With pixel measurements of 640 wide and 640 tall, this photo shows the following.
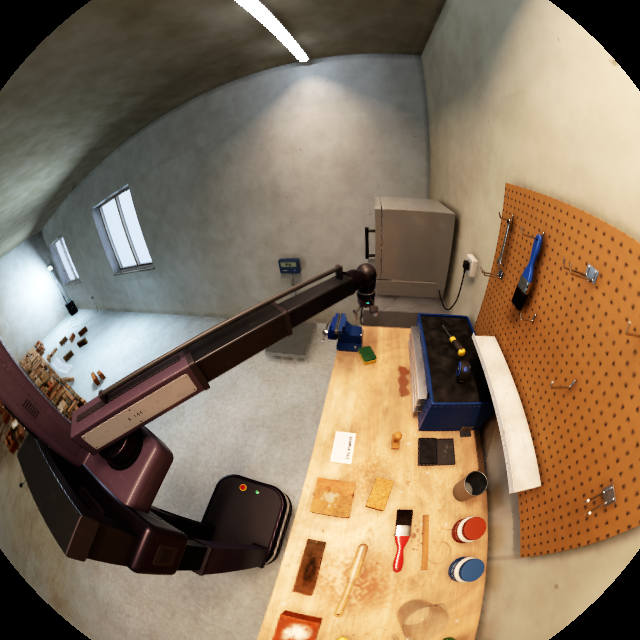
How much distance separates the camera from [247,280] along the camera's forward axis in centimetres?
267.4

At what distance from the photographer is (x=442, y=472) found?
2.089ft

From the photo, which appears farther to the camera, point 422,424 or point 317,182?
point 317,182

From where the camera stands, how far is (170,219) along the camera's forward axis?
233.3 centimetres

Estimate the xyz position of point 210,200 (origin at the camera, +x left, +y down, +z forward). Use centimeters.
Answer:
(116.7, -127.3, 212.1)

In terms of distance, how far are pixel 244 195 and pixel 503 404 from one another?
2.473 metres

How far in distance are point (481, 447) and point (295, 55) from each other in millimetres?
2598

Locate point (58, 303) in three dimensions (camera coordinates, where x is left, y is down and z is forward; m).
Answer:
(7.926, -0.500, 3.995)

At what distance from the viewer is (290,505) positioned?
1.179 m

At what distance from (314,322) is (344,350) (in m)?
1.682

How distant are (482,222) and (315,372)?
73.17 inches

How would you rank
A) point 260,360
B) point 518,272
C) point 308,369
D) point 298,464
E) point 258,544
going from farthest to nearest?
point 260,360 → point 308,369 → point 298,464 → point 258,544 → point 518,272

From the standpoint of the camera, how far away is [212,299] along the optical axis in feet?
9.796

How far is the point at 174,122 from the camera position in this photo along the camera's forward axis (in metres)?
1.563

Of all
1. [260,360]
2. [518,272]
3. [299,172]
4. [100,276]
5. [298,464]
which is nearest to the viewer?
[518,272]

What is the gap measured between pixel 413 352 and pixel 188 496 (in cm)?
188.0

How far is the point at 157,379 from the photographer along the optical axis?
0.433m

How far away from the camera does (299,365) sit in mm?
2320

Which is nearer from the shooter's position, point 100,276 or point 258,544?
point 258,544

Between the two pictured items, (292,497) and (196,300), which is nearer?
(292,497)

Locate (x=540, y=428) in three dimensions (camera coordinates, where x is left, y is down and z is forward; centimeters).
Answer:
(-54.0, 26.6, 35.7)

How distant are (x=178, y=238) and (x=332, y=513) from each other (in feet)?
10.163

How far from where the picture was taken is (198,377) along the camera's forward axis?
1.610ft
